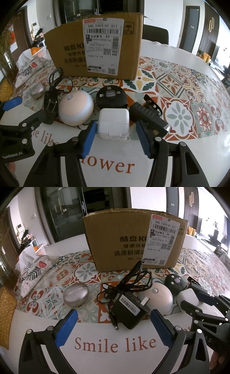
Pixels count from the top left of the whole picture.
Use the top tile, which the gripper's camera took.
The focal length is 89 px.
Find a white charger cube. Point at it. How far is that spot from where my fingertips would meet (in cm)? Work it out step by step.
Where the fingertips would meet: at (116, 123), depth ≈ 12.9 cm
White charger cube: at (113, 123), depth ≈ 11.4 cm
Forward = object depth - fingertip depth = 11.4 - 12.9 = -1.5 cm
Right of the fingertips ≈ -0.5 cm
Down from the fingertips ≈ -0.4 cm
Distance = sqrt(forward^2 + right^2 + down^2) = sqrt((-1.5)^2 + (-0.5)^2 + (-0.4)^2) = 1.6 cm
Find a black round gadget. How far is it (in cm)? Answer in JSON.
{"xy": [110, 95], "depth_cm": 15.0}
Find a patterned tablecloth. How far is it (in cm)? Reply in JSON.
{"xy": [179, 80], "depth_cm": 21.6}
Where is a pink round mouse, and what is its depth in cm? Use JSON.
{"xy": [75, 109], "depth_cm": 13.0}
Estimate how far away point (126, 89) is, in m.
0.194
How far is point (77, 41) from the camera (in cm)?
14.0
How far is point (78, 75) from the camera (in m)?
0.222
